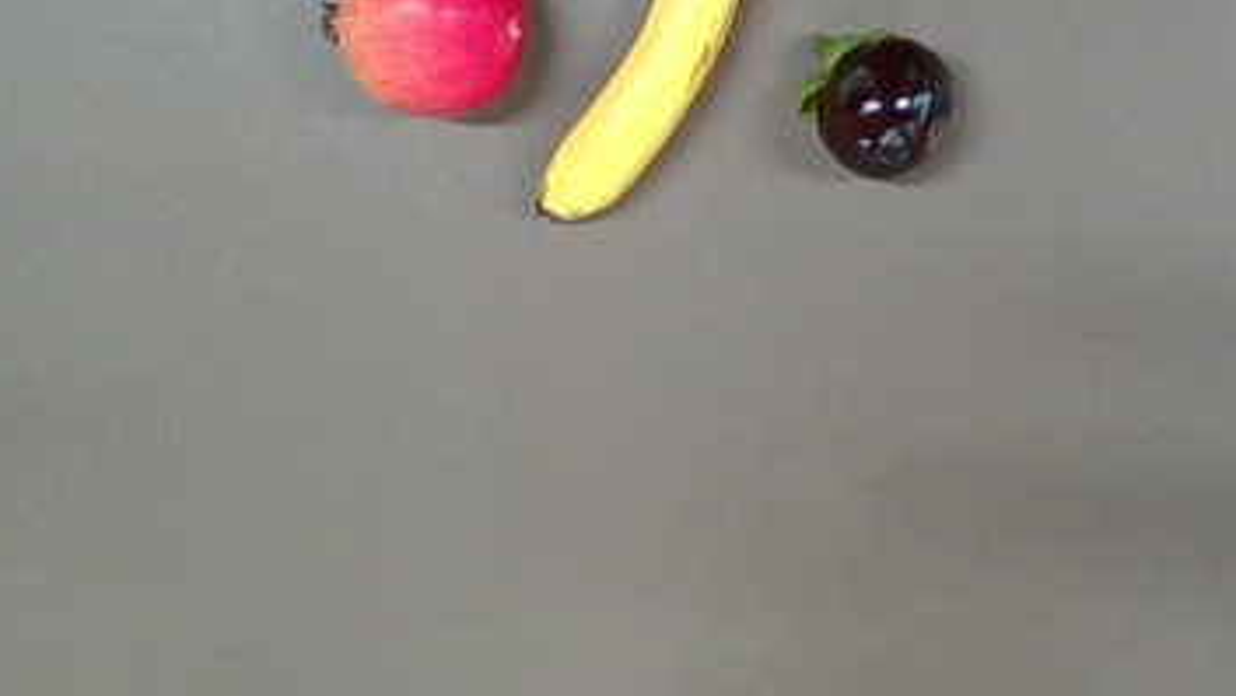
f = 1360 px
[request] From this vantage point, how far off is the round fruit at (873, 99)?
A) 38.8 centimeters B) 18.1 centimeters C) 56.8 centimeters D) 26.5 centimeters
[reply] C
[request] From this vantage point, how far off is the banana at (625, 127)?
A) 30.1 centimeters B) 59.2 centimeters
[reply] B
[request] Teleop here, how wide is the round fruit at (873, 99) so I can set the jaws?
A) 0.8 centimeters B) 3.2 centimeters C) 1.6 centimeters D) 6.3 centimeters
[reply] D
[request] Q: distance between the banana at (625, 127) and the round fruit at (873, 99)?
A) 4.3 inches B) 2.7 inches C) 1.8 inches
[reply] A
